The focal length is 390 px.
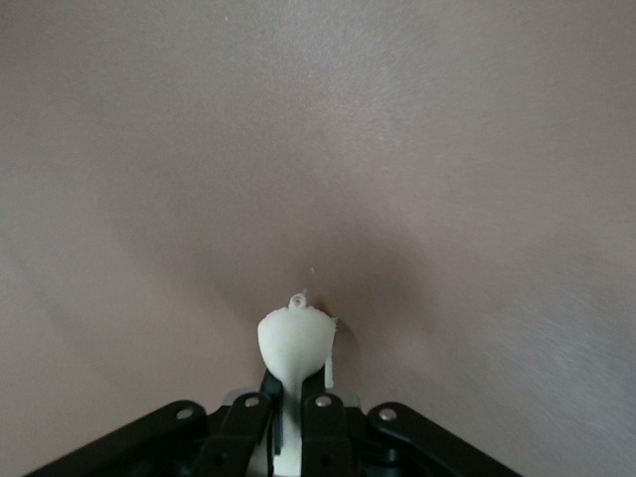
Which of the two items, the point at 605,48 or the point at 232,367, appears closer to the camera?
the point at 605,48

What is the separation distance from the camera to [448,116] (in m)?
0.15

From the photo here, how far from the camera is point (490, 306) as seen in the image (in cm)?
15.3

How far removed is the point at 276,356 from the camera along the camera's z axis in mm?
137

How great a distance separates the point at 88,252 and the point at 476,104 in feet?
0.63

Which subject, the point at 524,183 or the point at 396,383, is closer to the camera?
the point at 524,183

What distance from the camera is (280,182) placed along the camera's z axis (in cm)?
16.6

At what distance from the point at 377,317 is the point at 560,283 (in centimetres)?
7.2

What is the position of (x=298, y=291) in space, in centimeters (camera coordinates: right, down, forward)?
(-1.0, 2.2, 17.2)

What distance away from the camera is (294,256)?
17.0 cm

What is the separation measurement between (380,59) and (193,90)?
0.270 feet

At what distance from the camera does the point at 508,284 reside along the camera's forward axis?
15.0cm

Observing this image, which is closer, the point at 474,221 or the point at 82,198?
the point at 474,221

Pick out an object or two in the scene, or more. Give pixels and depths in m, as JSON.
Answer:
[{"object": "small pale cream-white bun", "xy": [295, 341], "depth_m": 0.139}]

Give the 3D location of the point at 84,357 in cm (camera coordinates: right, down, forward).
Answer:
(-12.8, 6.2, 20.7)

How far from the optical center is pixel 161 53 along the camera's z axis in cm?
17.0

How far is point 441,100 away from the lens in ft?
0.48

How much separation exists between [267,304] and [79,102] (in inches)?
5.26
